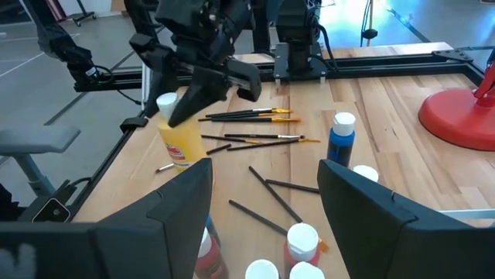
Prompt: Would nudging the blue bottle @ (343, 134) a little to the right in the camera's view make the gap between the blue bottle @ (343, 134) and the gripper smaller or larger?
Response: larger

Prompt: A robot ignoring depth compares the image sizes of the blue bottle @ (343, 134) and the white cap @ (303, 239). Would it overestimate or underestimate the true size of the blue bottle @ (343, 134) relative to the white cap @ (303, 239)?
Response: underestimate

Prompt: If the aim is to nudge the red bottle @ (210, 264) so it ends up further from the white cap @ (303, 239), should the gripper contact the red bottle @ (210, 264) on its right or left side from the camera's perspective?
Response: right

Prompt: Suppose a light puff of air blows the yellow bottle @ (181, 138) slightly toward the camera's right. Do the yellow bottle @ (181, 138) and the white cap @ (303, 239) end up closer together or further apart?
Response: closer together

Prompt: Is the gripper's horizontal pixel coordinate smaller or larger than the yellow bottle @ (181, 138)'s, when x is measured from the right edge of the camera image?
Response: smaller

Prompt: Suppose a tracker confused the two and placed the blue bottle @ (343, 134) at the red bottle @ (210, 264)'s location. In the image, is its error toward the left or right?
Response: left

